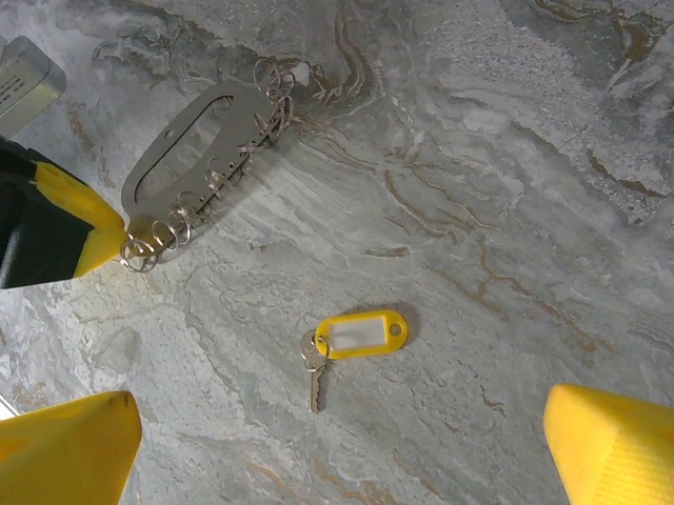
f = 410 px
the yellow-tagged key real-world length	4.9 cm.
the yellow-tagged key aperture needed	2.1 cm.
